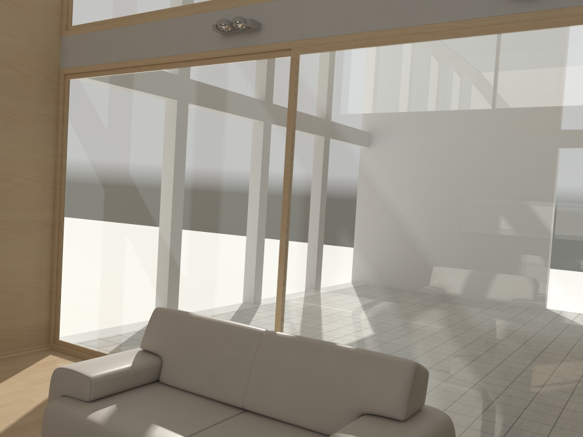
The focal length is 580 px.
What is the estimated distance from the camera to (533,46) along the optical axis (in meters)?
3.25

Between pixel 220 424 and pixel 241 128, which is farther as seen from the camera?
pixel 241 128

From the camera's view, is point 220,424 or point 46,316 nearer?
point 220,424

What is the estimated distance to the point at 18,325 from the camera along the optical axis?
532cm

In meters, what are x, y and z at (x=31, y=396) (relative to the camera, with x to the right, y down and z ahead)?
(-1.95, 1.34, 4.29)

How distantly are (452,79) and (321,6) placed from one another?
1.08 metres

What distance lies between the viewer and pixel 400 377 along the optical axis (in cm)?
278

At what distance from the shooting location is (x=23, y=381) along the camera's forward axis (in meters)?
4.61

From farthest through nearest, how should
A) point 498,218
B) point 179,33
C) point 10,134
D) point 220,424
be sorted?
point 10,134, point 179,33, point 498,218, point 220,424

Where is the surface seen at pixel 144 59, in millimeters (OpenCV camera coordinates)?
(-1239, -1338, 4899)

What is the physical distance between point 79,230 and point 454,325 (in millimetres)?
3569

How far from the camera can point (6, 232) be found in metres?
5.16

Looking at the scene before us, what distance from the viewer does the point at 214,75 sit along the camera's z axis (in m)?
4.52

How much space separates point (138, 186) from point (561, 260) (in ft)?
11.0

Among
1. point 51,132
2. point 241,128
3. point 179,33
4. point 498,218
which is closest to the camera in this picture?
point 498,218

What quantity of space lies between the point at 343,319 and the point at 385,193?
88cm

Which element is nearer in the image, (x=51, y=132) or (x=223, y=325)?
(x=223, y=325)

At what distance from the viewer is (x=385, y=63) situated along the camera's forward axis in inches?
147

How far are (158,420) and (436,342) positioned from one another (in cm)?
169

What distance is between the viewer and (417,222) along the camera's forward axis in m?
3.60

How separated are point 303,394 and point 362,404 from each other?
0.32 m

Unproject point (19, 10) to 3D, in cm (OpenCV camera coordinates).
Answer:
(-241, -185, 514)

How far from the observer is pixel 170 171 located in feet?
15.7
